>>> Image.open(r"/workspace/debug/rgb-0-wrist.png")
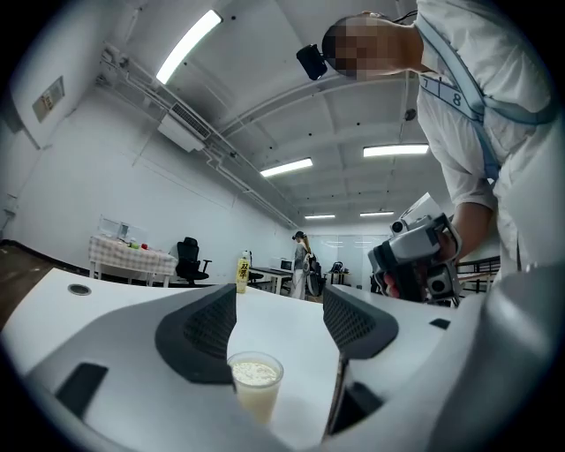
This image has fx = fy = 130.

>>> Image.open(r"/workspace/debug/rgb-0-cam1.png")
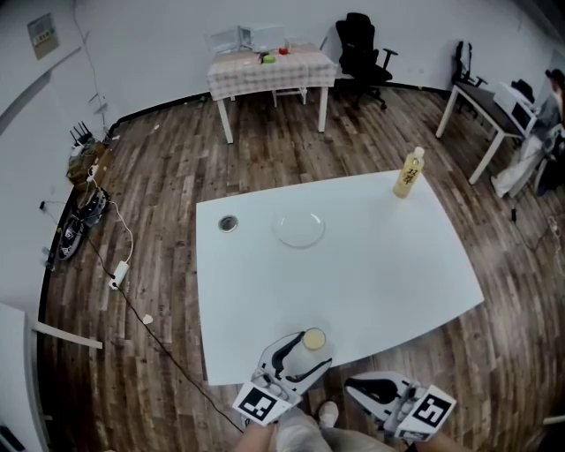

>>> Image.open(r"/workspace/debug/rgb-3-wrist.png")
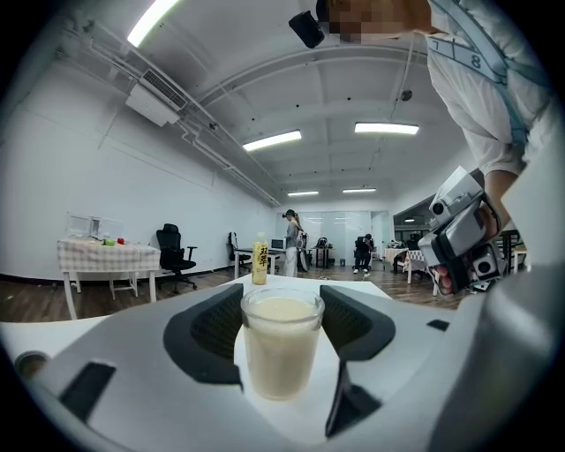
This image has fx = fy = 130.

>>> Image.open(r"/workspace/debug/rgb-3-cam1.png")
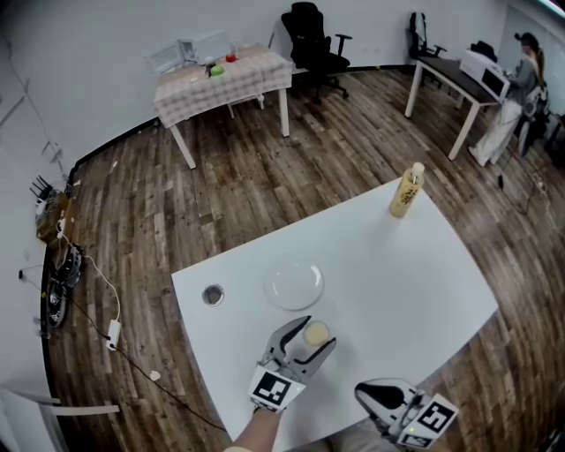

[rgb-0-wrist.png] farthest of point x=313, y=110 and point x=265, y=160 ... Point x=265, y=160
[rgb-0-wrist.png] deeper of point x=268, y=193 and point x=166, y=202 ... Point x=268, y=193
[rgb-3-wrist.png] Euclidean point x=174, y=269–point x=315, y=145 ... 14.5 ft
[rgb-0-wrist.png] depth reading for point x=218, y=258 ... 10.8 ft
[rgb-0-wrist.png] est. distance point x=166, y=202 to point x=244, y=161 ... 7.3 ft
